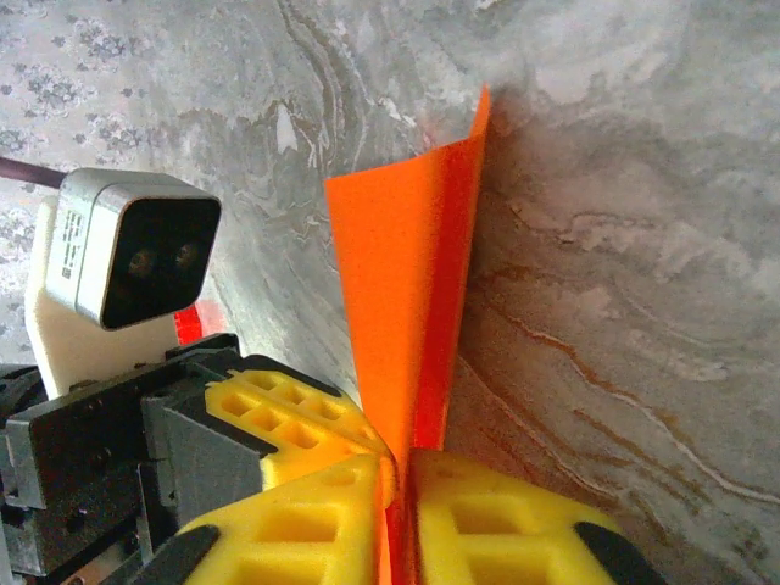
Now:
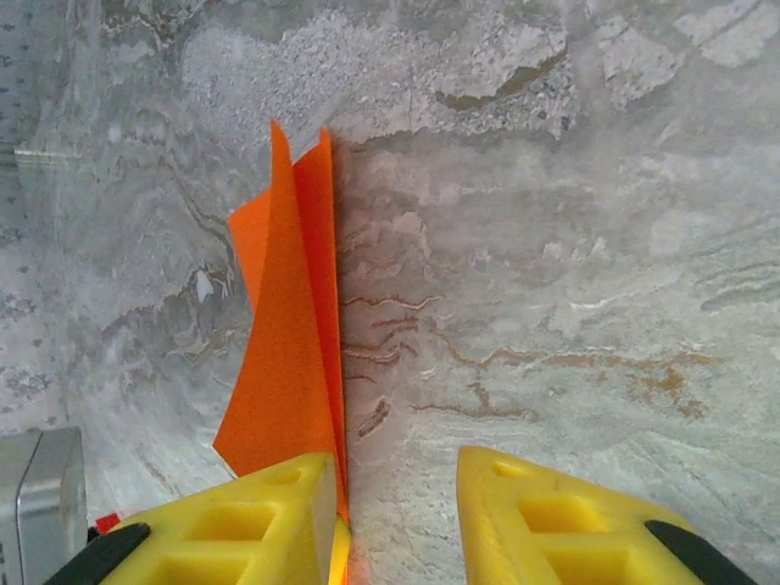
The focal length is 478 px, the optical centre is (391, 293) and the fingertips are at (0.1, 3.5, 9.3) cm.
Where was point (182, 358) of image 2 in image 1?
[253, 209]
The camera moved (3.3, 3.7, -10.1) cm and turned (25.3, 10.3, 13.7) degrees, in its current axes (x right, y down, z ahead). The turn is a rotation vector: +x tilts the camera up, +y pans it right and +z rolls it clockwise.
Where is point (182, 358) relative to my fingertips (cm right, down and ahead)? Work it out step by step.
Match in image 1: (253, 209)
Lens distortion: small
With the camera's turn undone = (253, 209) rotated by (-25.3, -10.3, -13.7) degrees = (155, 476)
Shift in y = 476 - 358 = 118 px
Pixels from centre = 476 - 293 = 183 px
Depth = (focal length * move down - pixels from centre * move ahead) / shift = (478 * 3.7 - 183 * (-10.1)) / 118 = (1768.6 - (-1848.3)) / 118 = 3616.9 / 118 = 30.7 cm
Right of the camera ~ -13.6 cm
Down from the camera ~ 4.3 cm
From the fingertips = (right, down, depth) - fingertips = (-13.6, 4.3, 30.7) - (0.1, 3.5, 9.3) = (-13.7, 0.8, 21.4) cm
Is that point where the fingertips would close? no
